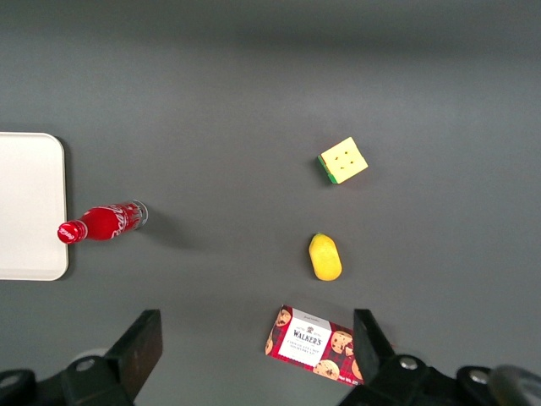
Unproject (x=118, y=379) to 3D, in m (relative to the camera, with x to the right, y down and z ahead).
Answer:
(-0.051, 0.057, 0.105)

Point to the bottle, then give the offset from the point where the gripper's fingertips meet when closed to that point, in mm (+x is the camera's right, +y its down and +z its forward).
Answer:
(102, 222), offset (-236, -25, 309)

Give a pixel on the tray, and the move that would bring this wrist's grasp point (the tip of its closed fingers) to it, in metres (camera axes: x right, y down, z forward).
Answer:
[30, 205], offset (-0.437, -0.049, 0.436)

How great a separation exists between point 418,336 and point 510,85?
1.594 ft

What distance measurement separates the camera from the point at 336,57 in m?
0.572

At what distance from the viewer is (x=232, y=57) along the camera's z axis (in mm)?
572

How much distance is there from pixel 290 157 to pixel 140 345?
490mm

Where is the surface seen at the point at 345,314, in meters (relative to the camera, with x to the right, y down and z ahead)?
(0.132, 0.207, 0.607)

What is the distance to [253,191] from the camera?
0.590m

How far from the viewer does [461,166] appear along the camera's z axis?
0.586 meters

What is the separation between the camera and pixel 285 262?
60.0 centimetres

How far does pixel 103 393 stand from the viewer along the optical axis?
0.081 meters

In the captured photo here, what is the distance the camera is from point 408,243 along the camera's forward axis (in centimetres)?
59.7

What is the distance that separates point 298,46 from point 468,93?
31.4 centimetres

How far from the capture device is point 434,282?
60.2 centimetres

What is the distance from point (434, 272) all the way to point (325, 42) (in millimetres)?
462
